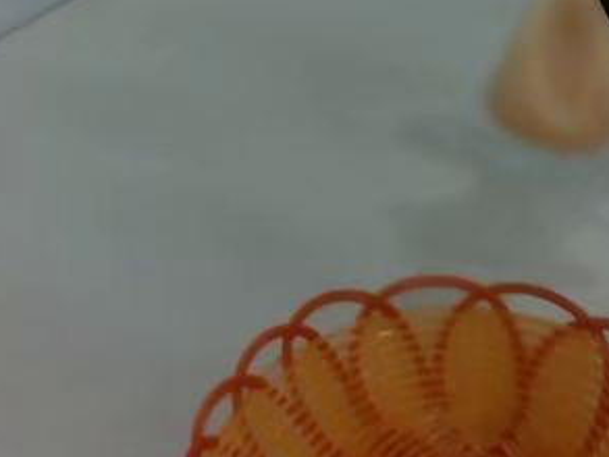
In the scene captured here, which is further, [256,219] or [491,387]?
[256,219]

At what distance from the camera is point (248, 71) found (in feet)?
2.435

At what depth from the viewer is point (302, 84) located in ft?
2.409

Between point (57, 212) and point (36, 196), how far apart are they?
1.9cm

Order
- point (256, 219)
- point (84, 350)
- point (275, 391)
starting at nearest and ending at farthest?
point (275, 391) → point (84, 350) → point (256, 219)

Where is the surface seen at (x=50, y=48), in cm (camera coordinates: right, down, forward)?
(-15.0, -10.7, 74.3)

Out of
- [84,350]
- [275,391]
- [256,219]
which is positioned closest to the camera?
[275,391]

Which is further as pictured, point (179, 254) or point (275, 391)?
point (179, 254)

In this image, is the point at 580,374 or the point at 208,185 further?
the point at 208,185

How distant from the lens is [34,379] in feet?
1.528

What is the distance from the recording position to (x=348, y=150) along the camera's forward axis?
0.661 metres

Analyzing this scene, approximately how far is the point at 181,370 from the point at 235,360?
0.073 ft

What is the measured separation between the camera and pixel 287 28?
2.664 feet

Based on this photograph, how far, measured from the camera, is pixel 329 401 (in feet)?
1.402

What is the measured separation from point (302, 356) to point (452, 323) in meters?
0.054

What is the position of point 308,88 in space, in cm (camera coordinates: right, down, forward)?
(0.2, -8.1, 72.9)

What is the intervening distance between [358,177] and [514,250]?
9.2 centimetres

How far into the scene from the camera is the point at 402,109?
2.343ft

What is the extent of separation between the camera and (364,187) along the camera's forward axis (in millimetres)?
625

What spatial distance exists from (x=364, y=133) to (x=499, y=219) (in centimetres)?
10.5

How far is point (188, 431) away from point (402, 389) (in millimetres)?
77

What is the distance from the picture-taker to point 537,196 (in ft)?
2.085

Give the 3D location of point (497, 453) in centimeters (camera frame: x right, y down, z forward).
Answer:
(6.4, 7.5, 43.1)
